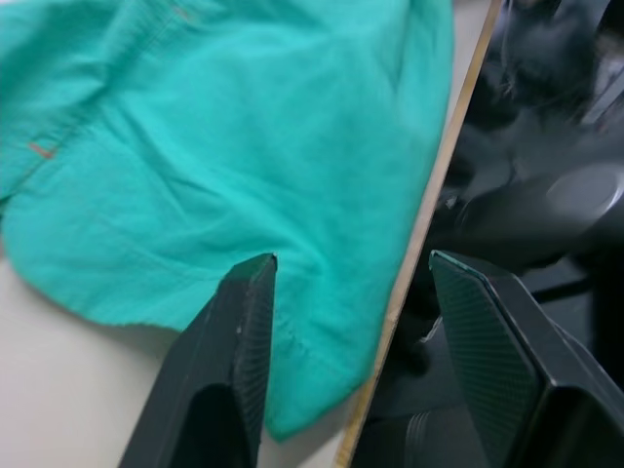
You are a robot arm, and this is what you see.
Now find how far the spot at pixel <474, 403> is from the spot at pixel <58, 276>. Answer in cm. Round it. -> Approx. 13 cm.
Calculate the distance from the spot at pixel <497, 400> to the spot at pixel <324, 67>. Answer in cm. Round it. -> Approx. 14 cm.
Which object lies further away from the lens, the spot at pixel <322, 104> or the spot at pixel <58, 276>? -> The spot at pixel <322, 104>.
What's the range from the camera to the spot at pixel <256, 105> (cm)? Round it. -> Approx. 16 cm.
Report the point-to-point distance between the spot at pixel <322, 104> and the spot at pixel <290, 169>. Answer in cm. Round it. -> Approx. 3 cm.
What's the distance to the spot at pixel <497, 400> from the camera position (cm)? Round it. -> Approx. 7 cm.
